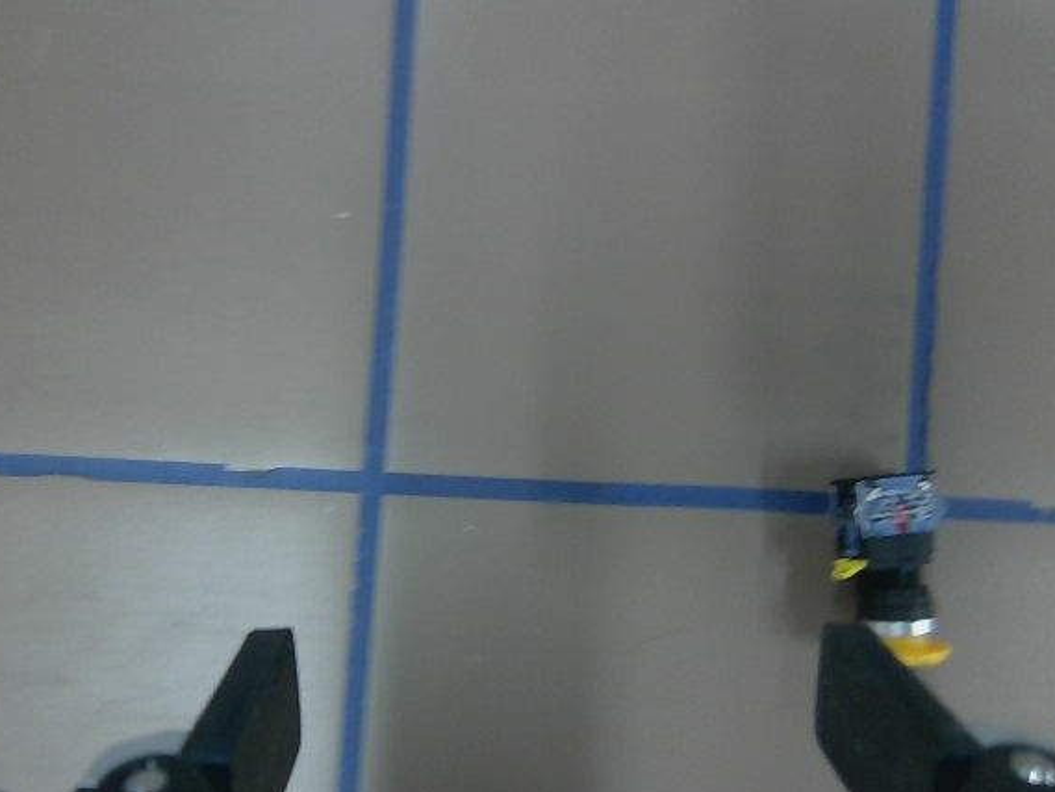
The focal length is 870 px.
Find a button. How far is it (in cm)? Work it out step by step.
Position in the image: (887, 557)
Edges: (833, 574), (923, 569)
Size in pixels = sqrt((923 - 833)**2 + (574 - 569)**2) = 90 px
True size ~ 3.7 cm
Distance = focal length * true size / size in pixels = 870 * 3.7 / 90 = 35.8 cm
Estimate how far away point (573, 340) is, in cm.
38.0
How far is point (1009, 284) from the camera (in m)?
0.386
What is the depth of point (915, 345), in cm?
38.5
